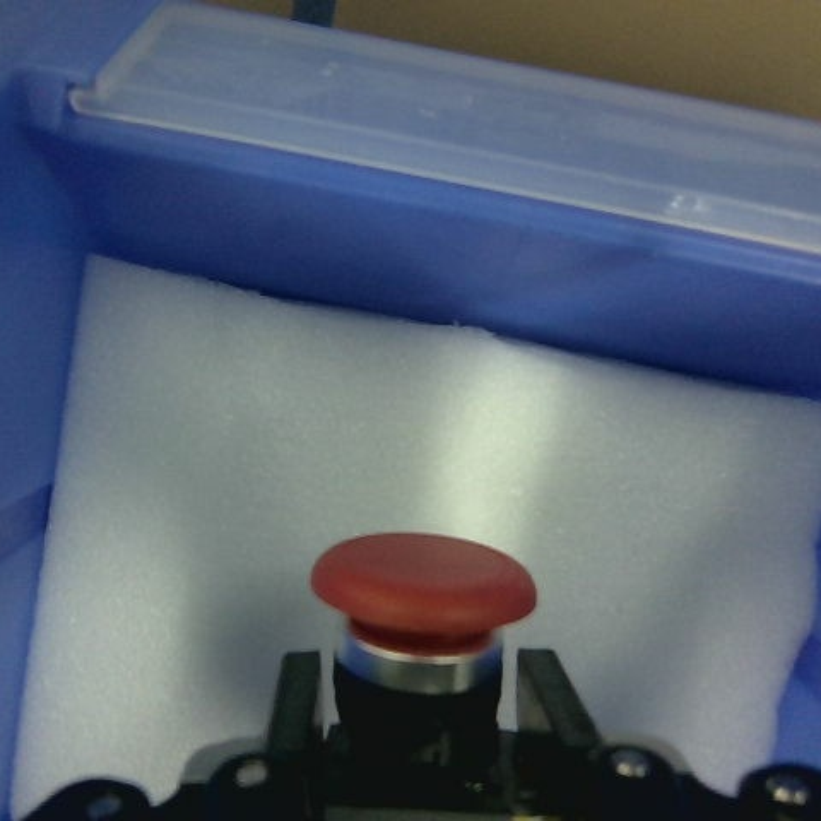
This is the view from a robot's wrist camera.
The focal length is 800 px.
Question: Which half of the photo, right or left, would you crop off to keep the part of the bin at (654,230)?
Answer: left

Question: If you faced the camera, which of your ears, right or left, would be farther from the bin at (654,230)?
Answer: right

